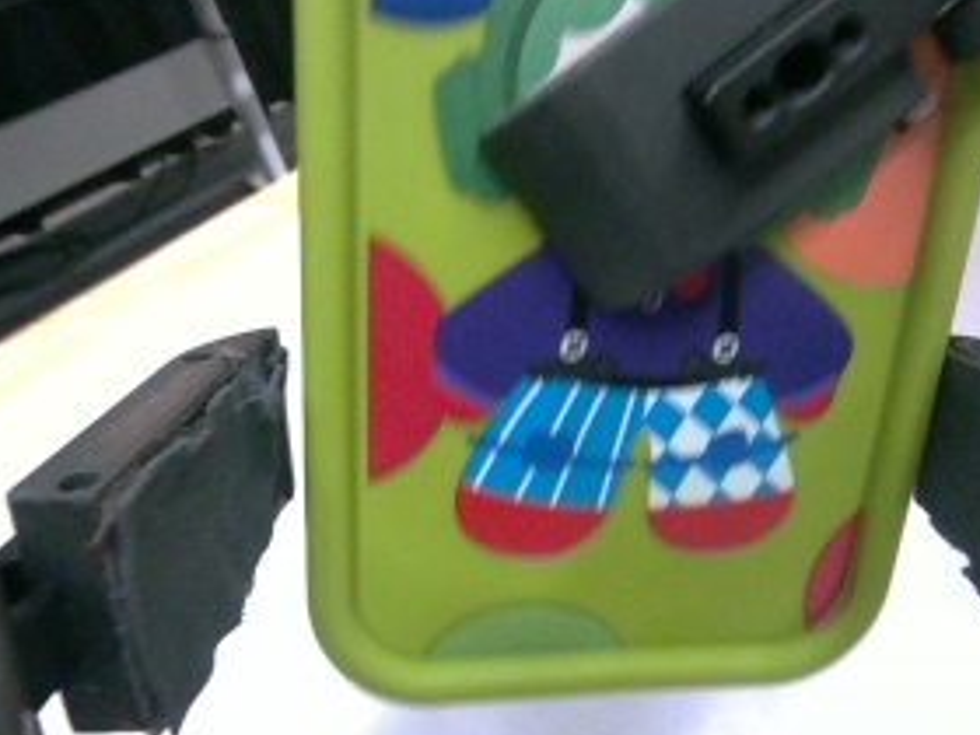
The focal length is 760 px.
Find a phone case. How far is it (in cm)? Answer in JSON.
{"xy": [610, 484], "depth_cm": 8.4}
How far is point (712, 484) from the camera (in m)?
0.09
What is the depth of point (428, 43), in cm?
7.3
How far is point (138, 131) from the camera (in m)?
1.60
